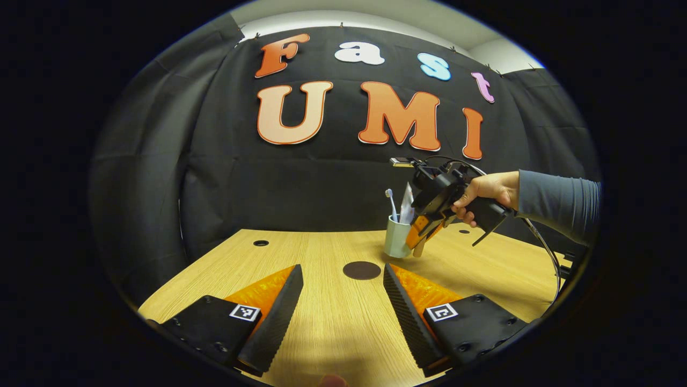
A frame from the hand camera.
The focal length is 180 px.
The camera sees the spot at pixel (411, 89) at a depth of 0.602 metres.
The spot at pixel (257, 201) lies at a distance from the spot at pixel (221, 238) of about 0.252 metres.
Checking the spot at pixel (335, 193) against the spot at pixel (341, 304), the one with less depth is the spot at pixel (341, 304).
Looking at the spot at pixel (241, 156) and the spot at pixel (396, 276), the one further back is the spot at pixel (241, 156).
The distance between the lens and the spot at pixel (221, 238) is 0.587 metres.
